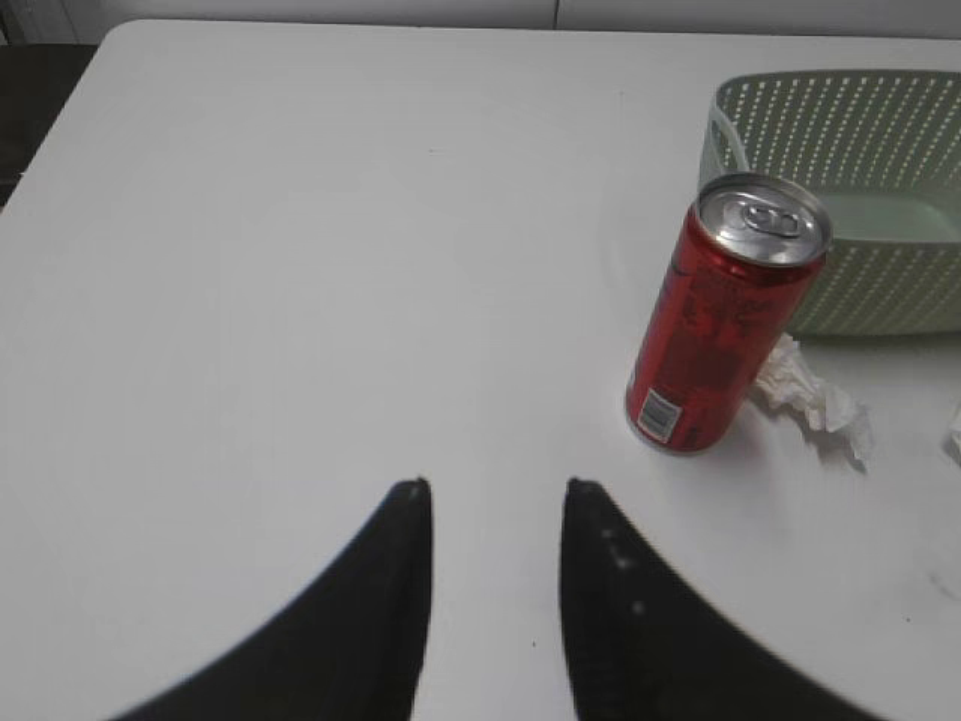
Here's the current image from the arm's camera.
Query: Depth of the soda can located at [723, 332] from the viewer, in millimeters?
Result: 301 mm.
Query: I'm about to grab the soda can located at [723, 332]. How wide is it, in millimeters?
Result: 52 mm.
Query: What's the real length of the soda can located at [723, 332], longest dimension, in millimeters?
Result: 139 mm.
Query: how far apart the basket located at [841, 196] and the soda can located at [723, 332]
I need it in millimeters.
Result: 255 mm.
Query: Where along the depth axis is the basket located at [841, 196], counting from the camera, in millimeters?
Result: 492 mm.
